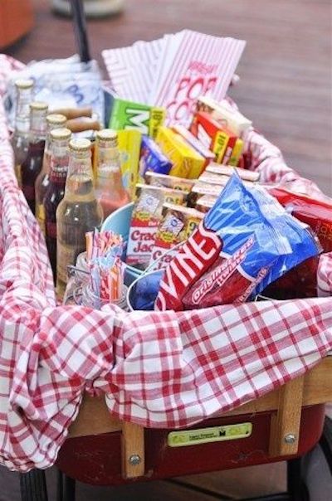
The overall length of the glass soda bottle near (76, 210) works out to 0.22 m.
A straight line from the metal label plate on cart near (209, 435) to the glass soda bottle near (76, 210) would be 0.38 m long.
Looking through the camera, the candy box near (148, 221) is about 1.76 m away.
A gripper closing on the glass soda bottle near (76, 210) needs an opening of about 0.06 m.
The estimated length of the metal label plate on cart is 0.11 m.
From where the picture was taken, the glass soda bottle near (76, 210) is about 1.76 m away.
